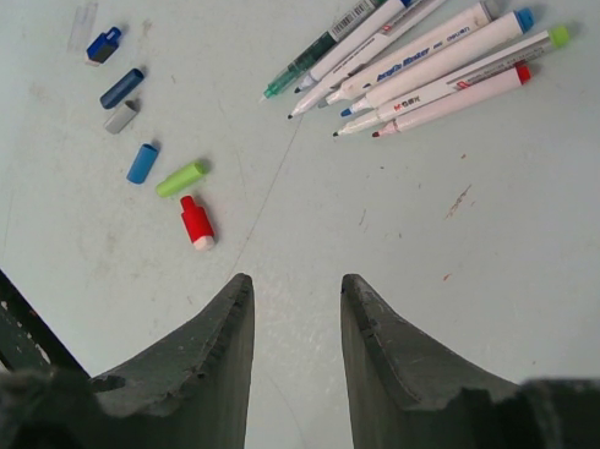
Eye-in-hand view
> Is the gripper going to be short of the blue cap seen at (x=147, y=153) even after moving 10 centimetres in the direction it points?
yes
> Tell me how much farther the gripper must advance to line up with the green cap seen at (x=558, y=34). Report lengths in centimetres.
~14.9 centimetres
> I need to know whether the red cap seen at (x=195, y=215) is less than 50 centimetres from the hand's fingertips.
yes
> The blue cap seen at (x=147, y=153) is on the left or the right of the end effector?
left
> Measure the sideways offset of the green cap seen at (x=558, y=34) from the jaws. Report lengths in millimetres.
right 127 millimetres
